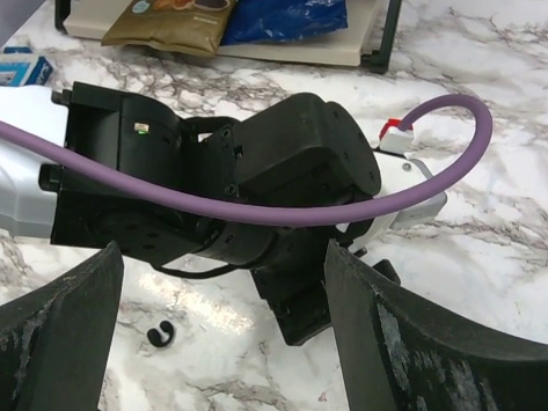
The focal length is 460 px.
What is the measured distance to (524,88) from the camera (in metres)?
0.535

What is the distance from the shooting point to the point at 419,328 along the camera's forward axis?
0.083 meters

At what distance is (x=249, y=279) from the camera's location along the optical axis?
18.37 inches

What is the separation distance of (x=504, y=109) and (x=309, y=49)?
9.23 inches

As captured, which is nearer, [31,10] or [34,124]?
[34,124]

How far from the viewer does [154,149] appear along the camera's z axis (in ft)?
0.745

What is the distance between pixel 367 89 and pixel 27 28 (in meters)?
0.579

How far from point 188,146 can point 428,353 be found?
0.207 meters

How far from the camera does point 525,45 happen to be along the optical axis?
565 millimetres

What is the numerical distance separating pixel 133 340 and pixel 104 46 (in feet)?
1.507

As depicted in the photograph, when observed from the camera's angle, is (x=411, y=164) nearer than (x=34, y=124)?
No

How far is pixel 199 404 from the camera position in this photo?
41.4cm

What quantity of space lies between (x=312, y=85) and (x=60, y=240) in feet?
1.418

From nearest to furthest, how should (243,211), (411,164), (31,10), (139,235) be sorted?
(243,211) → (139,235) → (411,164) → (31,10)

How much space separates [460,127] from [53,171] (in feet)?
1.489

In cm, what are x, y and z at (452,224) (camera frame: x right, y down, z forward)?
(17.7, 1.8, 46.7)

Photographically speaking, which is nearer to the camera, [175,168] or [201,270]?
[175,168]

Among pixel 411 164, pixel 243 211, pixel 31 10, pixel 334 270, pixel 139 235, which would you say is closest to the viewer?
pixel 334 270

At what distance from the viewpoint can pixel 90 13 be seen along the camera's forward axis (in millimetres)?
679

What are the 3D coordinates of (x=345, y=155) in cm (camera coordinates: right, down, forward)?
(3.6, -2.5, 23.4)

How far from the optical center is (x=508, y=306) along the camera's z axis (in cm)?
42.2

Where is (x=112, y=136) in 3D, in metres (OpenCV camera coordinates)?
(-0.079, -0.034, 0.216)

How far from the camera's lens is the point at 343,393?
404 millimetres
